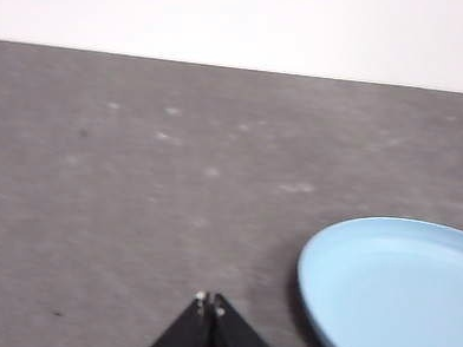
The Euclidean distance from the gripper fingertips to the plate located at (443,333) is 25.8 centimetres.
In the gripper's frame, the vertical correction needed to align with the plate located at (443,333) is 12.2 centimetres down.
